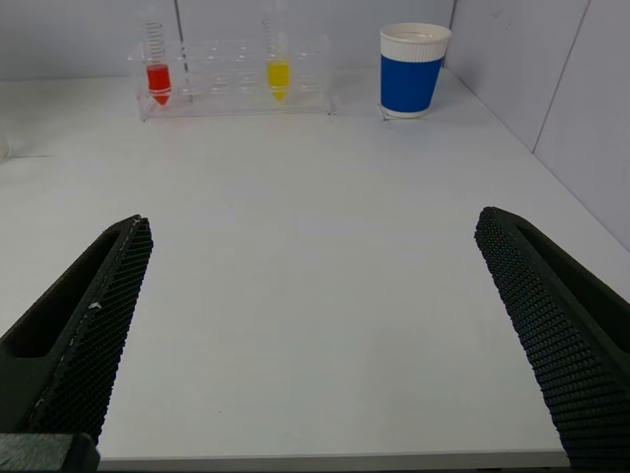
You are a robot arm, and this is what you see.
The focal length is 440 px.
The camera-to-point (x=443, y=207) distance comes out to 381 mm.
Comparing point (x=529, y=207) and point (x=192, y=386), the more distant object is point (x=529, y=207).
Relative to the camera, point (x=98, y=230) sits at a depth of 347 mm.
